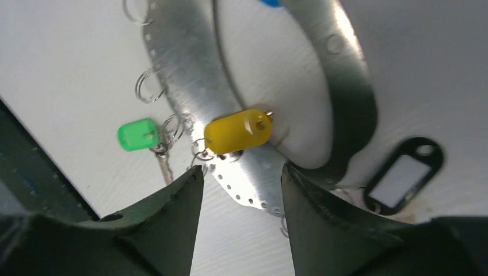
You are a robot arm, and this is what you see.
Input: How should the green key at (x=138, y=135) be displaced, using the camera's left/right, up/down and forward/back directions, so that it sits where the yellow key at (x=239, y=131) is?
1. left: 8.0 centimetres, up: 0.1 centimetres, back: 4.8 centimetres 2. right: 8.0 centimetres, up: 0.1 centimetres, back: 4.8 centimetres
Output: 2.
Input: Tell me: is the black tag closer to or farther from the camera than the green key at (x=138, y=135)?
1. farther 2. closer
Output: 2.
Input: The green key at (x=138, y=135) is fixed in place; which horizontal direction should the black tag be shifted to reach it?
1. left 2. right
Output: 1.
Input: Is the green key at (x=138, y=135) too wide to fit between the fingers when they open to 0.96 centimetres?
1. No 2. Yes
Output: 2.
